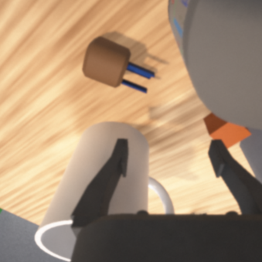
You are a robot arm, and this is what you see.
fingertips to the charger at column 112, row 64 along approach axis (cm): 1.4
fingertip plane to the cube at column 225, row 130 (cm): 1.8
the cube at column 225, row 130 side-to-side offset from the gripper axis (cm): 4.6 to the right
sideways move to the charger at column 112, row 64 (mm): 36 to the left
